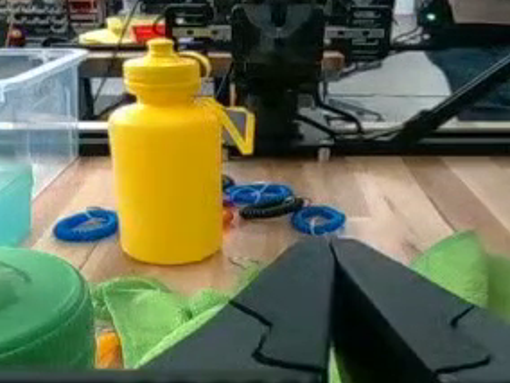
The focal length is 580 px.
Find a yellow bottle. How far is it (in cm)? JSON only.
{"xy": [164, 132], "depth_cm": 42.7}
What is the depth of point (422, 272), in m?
0.361
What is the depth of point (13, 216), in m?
0.470
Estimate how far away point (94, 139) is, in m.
0.706
